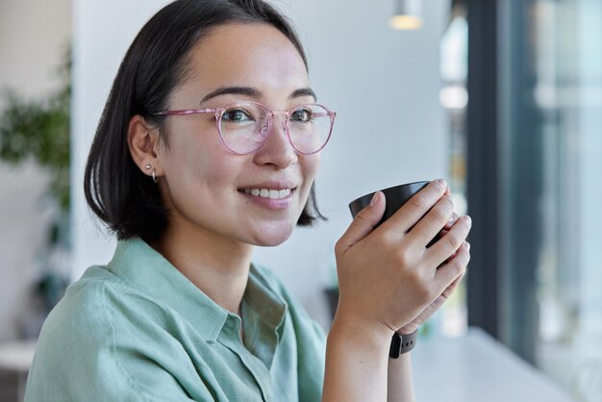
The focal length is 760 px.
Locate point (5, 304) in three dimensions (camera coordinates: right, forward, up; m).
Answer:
(-1.73, 4.45, -0.61)

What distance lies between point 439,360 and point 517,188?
945 mm

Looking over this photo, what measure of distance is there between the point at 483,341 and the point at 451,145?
1.04 m

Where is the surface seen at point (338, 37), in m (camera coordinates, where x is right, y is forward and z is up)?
(0.11, 2.22, 0.48)

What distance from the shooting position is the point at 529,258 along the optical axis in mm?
2744

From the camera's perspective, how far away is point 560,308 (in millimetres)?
2377

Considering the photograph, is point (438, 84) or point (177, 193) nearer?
point (177, 193)

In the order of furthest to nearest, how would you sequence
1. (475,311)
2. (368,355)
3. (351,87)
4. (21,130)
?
(21,130)
(475,311)
(351,87)
(368,355)

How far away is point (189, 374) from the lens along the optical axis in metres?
0.77

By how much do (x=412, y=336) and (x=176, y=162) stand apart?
36cm

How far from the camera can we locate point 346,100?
223cm

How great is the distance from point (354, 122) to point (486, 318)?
1.22 metres

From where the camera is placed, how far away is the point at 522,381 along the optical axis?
1915 millimetres

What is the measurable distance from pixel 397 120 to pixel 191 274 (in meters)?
1.50

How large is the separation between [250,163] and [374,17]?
5.06 ft

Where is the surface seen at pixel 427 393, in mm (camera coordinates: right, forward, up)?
(301, 1806, -458)

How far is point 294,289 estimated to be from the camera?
226 cm

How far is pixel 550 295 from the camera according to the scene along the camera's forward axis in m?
2.48

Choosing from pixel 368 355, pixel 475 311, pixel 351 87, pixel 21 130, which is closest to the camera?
pixel 368 355

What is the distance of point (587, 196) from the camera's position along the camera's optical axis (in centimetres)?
216

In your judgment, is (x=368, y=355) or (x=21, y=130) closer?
(x=368, y=355)

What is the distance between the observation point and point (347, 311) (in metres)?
0.81

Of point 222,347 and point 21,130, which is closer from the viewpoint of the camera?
point 222,347
